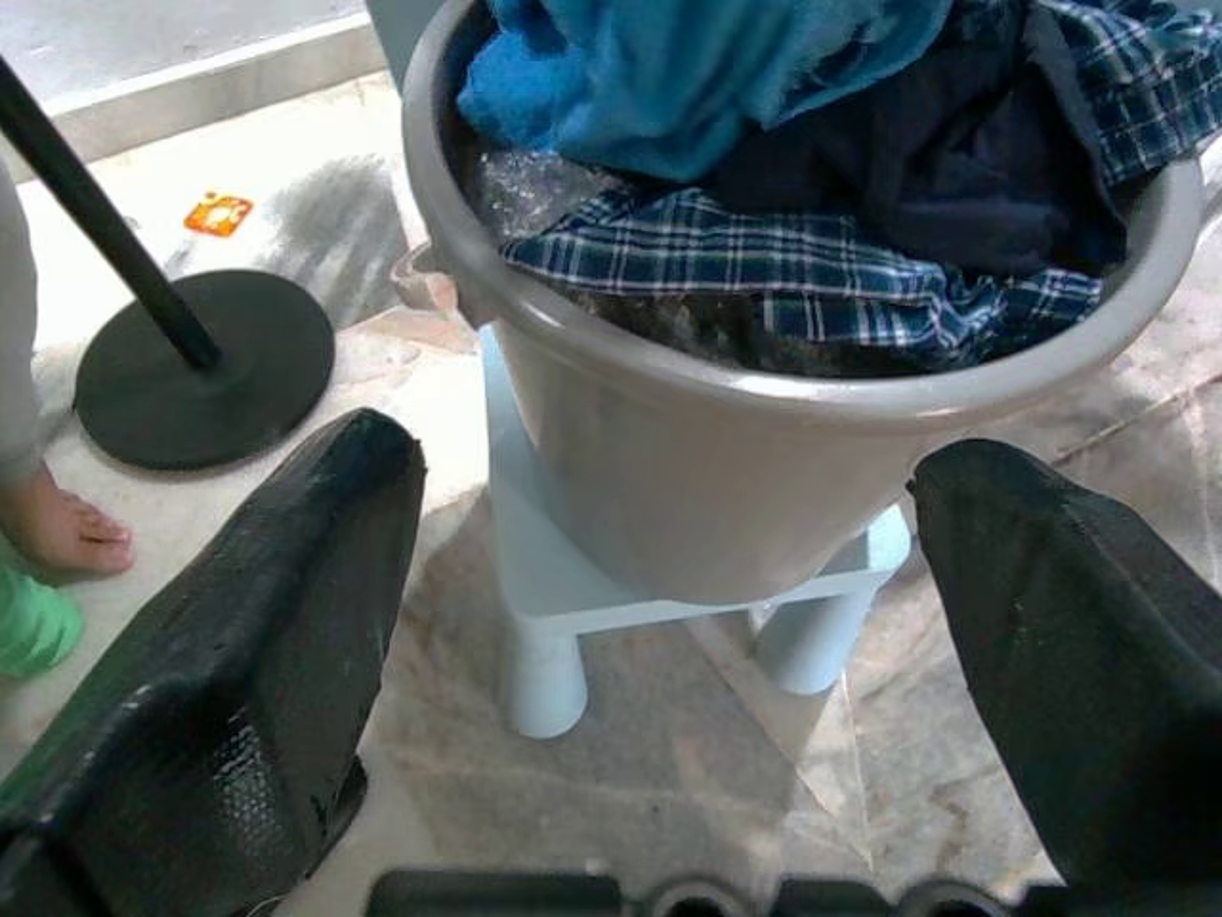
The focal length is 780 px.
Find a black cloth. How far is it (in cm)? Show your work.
Location: (965, 157)
Opposite edges: (747, 138), (1096, 138)
Apparent span = 1096 - 747 = 349 px
Actual span ≈ 12.4 cm
Distance = focal length * actual span / apparent span = 780 * 12.4 / 349 = 27.7 cm
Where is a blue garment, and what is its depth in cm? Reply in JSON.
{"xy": [646, 86], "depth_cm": 25.0}
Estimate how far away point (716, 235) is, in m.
0.26
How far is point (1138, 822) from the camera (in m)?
0.07
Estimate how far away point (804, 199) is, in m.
0.27
